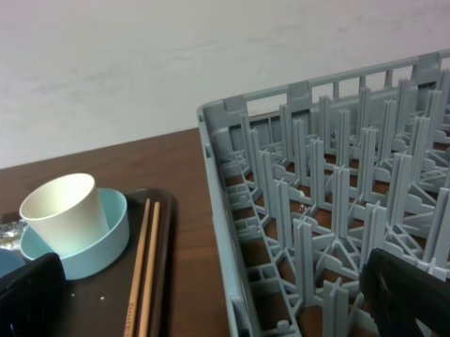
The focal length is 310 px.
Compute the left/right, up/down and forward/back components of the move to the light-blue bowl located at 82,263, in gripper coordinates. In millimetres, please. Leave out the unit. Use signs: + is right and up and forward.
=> -131, -150, 171
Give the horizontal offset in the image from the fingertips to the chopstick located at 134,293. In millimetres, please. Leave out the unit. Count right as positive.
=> -72
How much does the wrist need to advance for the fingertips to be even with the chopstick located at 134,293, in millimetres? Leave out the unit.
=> 142
